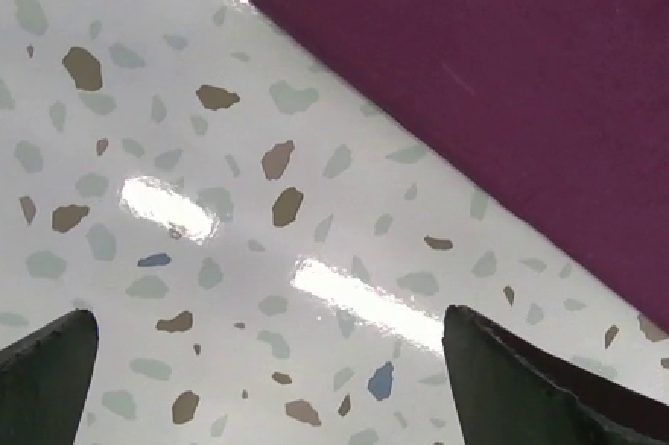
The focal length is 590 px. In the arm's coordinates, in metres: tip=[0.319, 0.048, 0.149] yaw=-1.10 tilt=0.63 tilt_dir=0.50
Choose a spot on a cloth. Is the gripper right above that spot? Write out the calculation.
Cloth: at (558, 11)
Going straight down, the gripper lands at: (289, 208)
Error right in the picture ≈ 0.119 m
Error up in the picture ≈ 0.090 m
Picture right, in the arm's axes = (cos(yaw), sin(yaw)) = (cos(-1.10), sin(-1.10)) = (0.454, -0.891)
Picture up, in the arm's axes = (-sin(yaw), cos(yaw)) = (0.891, 0.454)
Move = error right · picture right + error up · picture up = 0.119 · (0.454, -0.891) + 0.090 · (0.891, 0.454) = (0.134, -0.065) m
New position = tip + move = (0.319, 0.048) + (0.134, -0.065) = (0.453, -0.017) m
Distance to move = √(0.134² + (-0.065)²) = 0.149 m
Lined up (within 0.02 m)? 0.149 ≥ 0.02, so no
